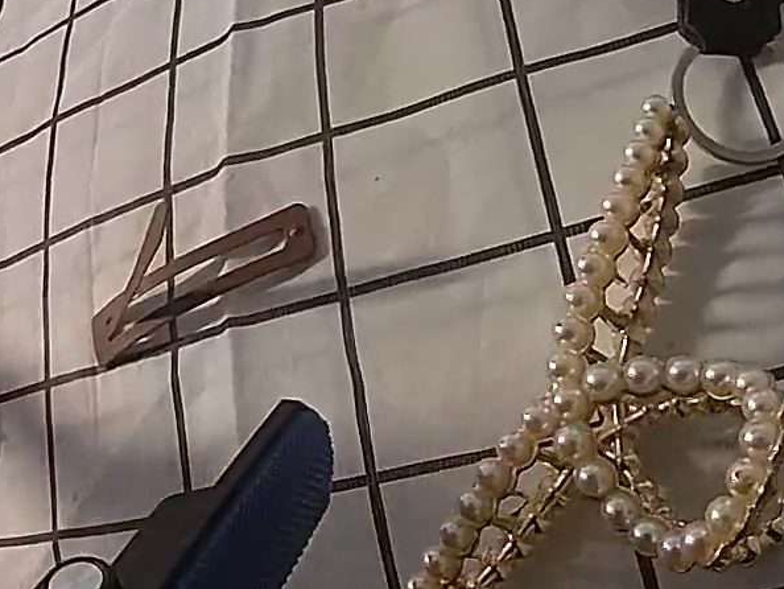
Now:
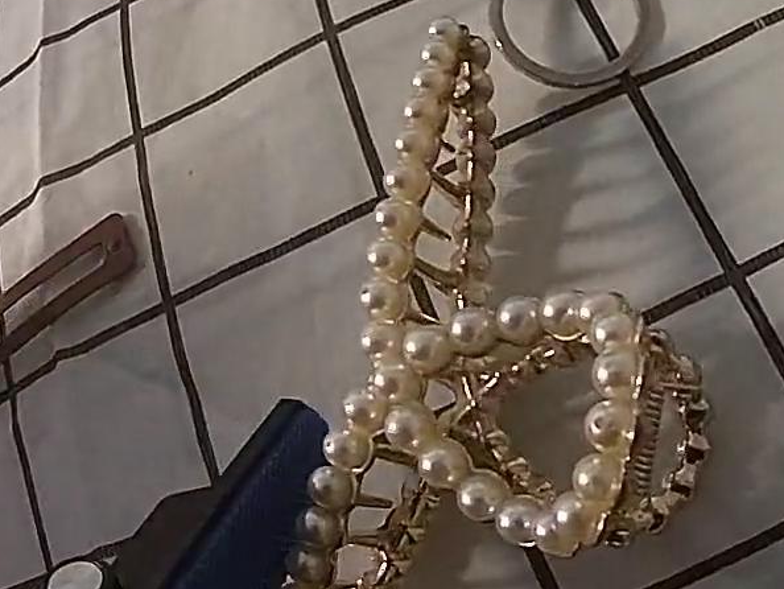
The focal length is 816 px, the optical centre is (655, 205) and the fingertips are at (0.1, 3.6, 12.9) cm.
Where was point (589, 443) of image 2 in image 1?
[725, 487]
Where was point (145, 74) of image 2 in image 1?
[337, 76]
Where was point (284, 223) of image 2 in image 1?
[462, 240]
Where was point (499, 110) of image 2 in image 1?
[685, 181]
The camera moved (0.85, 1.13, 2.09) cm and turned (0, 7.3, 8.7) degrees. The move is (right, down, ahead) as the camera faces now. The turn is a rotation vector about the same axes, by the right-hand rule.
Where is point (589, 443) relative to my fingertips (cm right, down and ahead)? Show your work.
In image 1: (725, 487)
Lens distortion: too large to triangulate
Depth ≈ 8.8 cm
Right of the camera = (x - centre x) * depth / focal length = (589 - 655) * 8.8 / 816 = -0.7 cm
Down from the camera = (y - centre y) * depth / focal length = (443 - 205) * 8.8 / 816 = 2.6 cm
From the fingertips = (right, down, depth) - fingertips = (-0.7, 2.6, 8.8) - (0.1, 3.6, 12.9) = (-0.8, -1.0, -4.1) cm
Between the fingers? no
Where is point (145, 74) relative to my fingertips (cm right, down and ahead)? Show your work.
In image 1: (337, 76)
Lens distortion: too large to triangulate
Depth ≈ 15.0 cm
Right of the camera ≈ -11.1 cm
Down from the camera ≈ -2.8 cm
From the fingertips = (right, down, depth) - fingertips = (-11.1, -2.8, 15.0) - (0.1, 3.6, 12.9) = (-11.2, -6.4, 2.1) cm
Between the fingers? no
